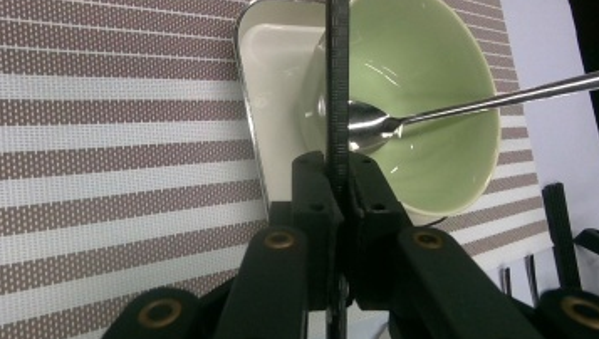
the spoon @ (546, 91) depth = 20.8 cm
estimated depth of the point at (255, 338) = 5.0 cm
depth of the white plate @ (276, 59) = 21.6 cm
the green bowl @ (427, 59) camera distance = 22.4 cm
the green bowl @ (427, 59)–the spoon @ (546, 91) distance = 6.9 cm
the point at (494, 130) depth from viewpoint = 21.1 cm
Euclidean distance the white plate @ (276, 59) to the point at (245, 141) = 5.5 cm
